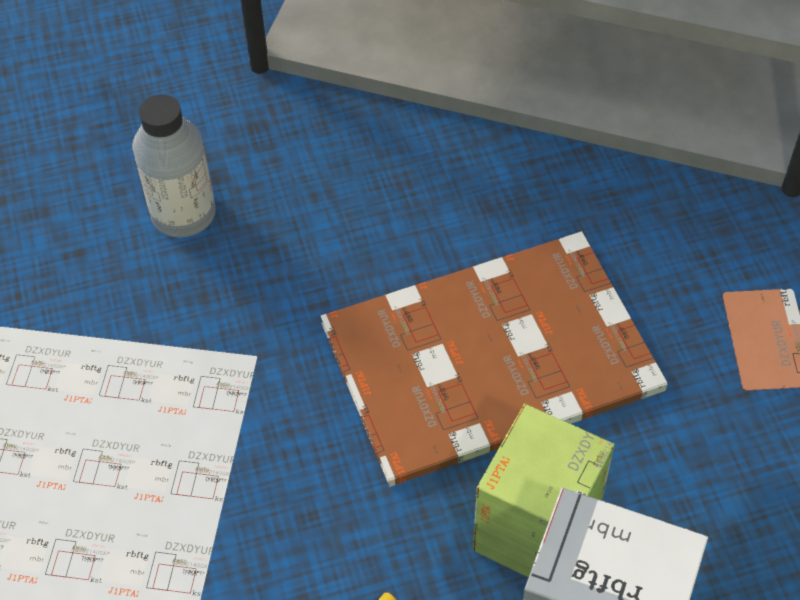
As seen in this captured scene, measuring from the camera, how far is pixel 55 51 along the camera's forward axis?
123.9cm

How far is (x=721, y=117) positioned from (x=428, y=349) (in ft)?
1.059

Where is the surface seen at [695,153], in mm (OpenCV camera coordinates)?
(236, -117, 1143)

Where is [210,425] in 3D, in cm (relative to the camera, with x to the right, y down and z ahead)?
(-13.6, 9.0, 102.9)

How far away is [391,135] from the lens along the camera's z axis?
1180 millimetres

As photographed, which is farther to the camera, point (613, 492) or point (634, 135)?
point (634, 135)

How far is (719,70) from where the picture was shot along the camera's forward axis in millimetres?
1191

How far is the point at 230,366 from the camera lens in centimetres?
105.7

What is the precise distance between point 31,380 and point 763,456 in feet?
1.742

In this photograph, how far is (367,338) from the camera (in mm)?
1057

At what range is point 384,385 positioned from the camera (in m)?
1.034

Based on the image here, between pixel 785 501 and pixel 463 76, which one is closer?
pixel 785 501

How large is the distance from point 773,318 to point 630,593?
35.7 centimetres

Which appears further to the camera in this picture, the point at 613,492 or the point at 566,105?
the point at 566,105

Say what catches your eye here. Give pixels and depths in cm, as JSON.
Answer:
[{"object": "bottle", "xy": [173, 169], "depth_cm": 105.7}, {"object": "box", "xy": [534, 485], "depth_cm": 89.3}]

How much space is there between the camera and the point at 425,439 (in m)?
1.009

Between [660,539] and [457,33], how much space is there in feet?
1.839

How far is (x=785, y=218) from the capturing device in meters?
1.125
